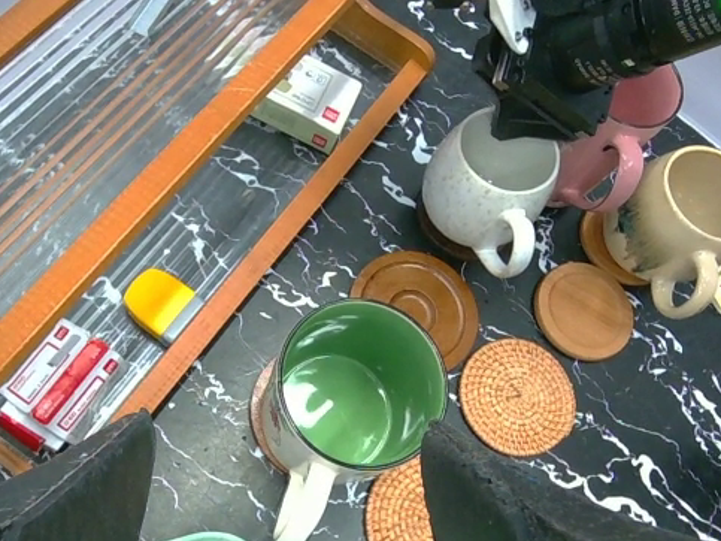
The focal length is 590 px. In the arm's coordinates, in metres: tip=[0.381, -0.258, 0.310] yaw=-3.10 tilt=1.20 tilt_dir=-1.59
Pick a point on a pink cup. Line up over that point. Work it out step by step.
Pink cup: pixel (645, 105)
Spot straight below the gripper: (225, 508)
Error right in the picture ~ 0.285 m
Error up in the picture ~ 0.280 m
Picture right, in the arm's axes = (cos(yaw), sin(yaw)) = (cos(-3.10), sin(-3.10)) = (-0.999, -0.042)
Picture up, in the arm's axes = (-sin(yaw), cos(yaw)) = (0.042, -0.999)
Move = error right * picture right + error up * picture up = 0.285 * (-0.999, -0.042) + 0.280 * (0.042, -0.999) = (-0.273, -0.292) m
New position = tip + move = (0.381, -0.258) + (-0.273, -0.292) = (0.108, -0.550) m
Length of the move = sqrt((-0.273)**2 + (-0.292)**2) = 0.400 m
Lined up already (within 0.02 m)? 0.400 >= 0.02, so no
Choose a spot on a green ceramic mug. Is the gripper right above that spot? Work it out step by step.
Green ceramic mug: pixel (356, 390)
Spot straight below the gripper: (225, 508)
Error right in the picture ~ 0.092 m
Error up in the picture ~ 0.086 m
Picture right, in the arm's axes = (cos(yaw), sin(yaw)) = (cos(-3.10), sin(-3.10)) = (-0.999, -0.042)
Picture up, in the arm's axes = (-sin(yaw), cos(yaw)) = (0.042, -0.999)
Move = error right * picture right + error up * picture up = 0.092 * (-0.999, -0.042) + 0.086 * (0.042, -0.999) = (-0.088, -0.090) m
New position = tip + move = (0.381, -0.258) + (-0.088, -0.090) = (0.293, -0.348) m
Length of the move = sqrt((-0.088)**2 + (-0.090)**2) = 0.126 m
Lined up (within 0.02 m)? 0.126 >= 0.02, so no
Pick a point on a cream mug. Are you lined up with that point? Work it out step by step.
Cream mug: pixel (488, 187)
Spot straight below the gripper: (225, 508)
Error right in the picture ~ 0.170 m
Error up in the picture ~ 0.216 m
Picture right, in the arm's axes = (cos(yaw), sin(yaw)) = (cos(-3.10), sin(-3.10)) = (-0.999, -0.042)
Picture up, in the arm's axes = (-sin(yaw), cos(yaw)) = (0.042, -0.999)
Move = error right * picture right + error up * picture up = 0.170 * (-0.999, -0.042) + 0.216 * (0.042, -0.999) = (-0.161, -0.223) m
New position = tip + move = (0.381, -0.258) + (-0.161, -0.223) = (0.220, -0.481) m
Length of the move = sqrt((-0.161)**2 + (-0.223)**2) = 0.275 m
Lined up (within 0.02 m)? 0.275 >= 0.02, so no
